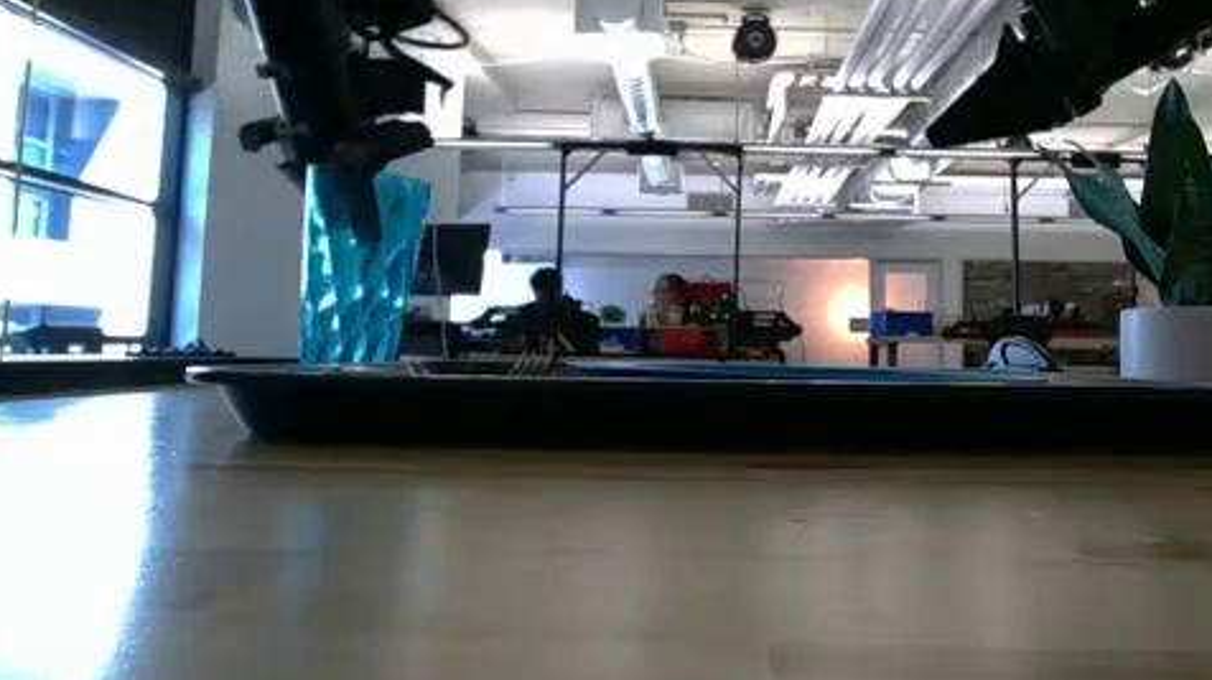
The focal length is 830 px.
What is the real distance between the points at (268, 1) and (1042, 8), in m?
0.494
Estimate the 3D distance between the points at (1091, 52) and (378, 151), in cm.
44.0
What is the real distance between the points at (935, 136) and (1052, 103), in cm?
7.2
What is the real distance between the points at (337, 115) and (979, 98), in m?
0.444
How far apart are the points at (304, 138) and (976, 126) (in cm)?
48.0
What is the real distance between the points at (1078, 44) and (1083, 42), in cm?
0.3
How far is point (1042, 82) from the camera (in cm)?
46.0
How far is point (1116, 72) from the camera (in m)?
0.479
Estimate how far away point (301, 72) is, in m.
0.583
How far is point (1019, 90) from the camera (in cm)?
48.5
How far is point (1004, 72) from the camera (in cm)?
48.6
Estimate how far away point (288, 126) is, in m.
0.609
